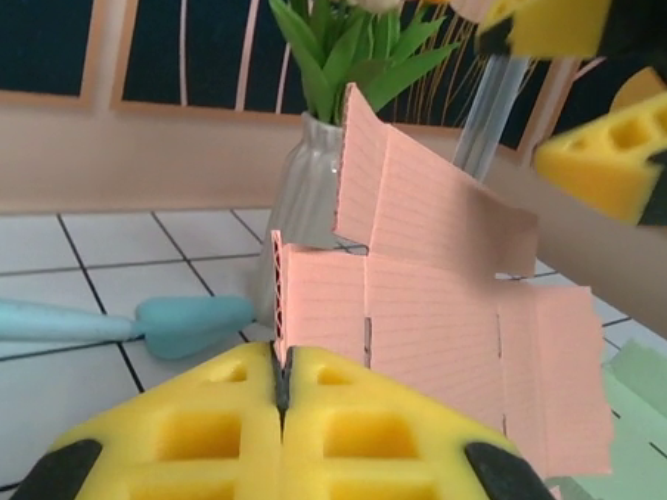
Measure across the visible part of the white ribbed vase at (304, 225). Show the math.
Physical span ≈ 5.3 cm
Edge pixels: (270, 214), (332, 234)
Span in pixels = √((332 − 270)² + (234 − 214)²) = 65 px
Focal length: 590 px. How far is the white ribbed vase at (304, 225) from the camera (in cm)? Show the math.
Depth = focal length × physical span ÷ span in pixels = 590 × 5.3 ÷ 65 = 48.1 cm
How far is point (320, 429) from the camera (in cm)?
6.6
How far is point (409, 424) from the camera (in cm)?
6.9
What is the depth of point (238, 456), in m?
0.062
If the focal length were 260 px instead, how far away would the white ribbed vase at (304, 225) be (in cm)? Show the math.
Depth = focal length × physical span ÷ span in pixels = 260 × 5.3 ÷ 65 = 21.2 cm
